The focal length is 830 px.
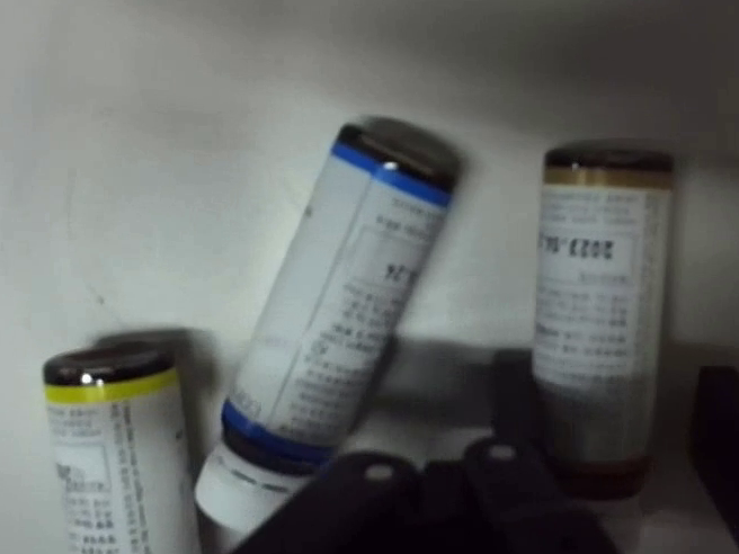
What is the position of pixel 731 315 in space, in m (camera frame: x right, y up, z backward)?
(0.073, -0.008, -0.160)

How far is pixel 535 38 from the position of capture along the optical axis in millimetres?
159

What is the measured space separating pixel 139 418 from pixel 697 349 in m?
0.110

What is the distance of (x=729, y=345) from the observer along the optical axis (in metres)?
0.161

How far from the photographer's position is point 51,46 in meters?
0.172

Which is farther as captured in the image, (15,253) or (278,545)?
(15,253)

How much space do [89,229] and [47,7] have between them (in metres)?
0.043

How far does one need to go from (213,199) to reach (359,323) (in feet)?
0.141

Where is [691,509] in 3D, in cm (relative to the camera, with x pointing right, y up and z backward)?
(6.8, -4.9, -16.6)

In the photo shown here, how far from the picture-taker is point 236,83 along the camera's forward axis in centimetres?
16.8

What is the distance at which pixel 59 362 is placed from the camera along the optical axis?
6.30 inches

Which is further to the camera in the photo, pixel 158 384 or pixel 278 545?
pixel 158 384

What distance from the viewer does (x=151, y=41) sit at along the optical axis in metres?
0.169

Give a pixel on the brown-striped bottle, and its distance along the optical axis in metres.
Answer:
(603, 293), 0.143 metres

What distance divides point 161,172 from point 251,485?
0.212 ft

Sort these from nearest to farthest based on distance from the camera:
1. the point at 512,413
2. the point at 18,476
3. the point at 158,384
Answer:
1. the point at 512,413
2. the point at 158,384
3. the point at 18,476

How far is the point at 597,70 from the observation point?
15.8cm

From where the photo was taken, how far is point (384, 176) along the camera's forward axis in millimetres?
145
